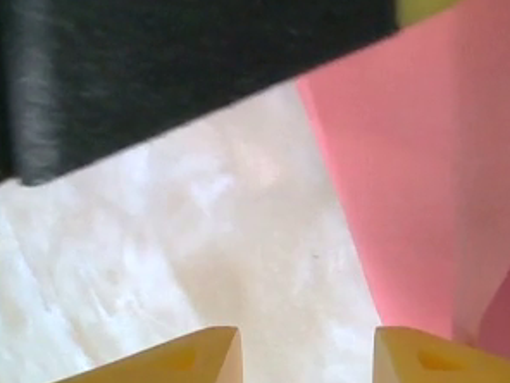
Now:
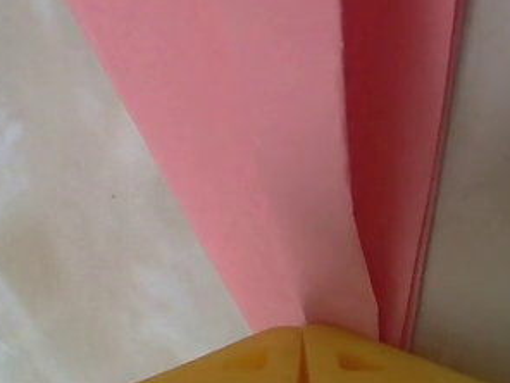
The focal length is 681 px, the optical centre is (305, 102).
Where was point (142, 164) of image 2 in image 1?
[346, 235]
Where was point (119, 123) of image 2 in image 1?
[331, 197]
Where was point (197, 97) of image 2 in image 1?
[413, 194]
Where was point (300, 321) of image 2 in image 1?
moved
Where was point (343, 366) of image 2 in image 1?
on the gripper
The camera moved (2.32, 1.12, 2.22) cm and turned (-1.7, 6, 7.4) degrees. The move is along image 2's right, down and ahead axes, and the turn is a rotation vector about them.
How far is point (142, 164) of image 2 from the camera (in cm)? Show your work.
In image 1: (346, 235)
Lens distortion: small
Without the rotation = (346, 235) rotated by (1.7, -6, -7.4) degrees = (290, 212)
Shift in x = 290 - 142 = 148 px
Pixels from centre = 290 - 305 = -15 px
Depth = (focal length * move right - pixels from centre * move ahead) / shift = (681 * 2.32 - (-15) * 2.22) / 148 = (1579.92 - (-33.3)) / 148 = 1613.22 / 148 = 10.9 cm
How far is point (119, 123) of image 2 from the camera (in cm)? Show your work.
In image 1: (331, 197)
Lens distortion: small
Without the rotation = (331, 197) rotated by (1.7, -6, -7.4) degrees = (271, 177)
Shift in x = 271 - 119 = 152 px
Pixels from centre = 271 - 305 = -34 px
Depth = (focal length * move right - pixels from centre * move ahead) / shift = (681 * 2.32 - (-34) * 2.22) / 152 = (1579.92 - (-75.48)) / 152 = 1655.4 / 152 = 10.9 cm
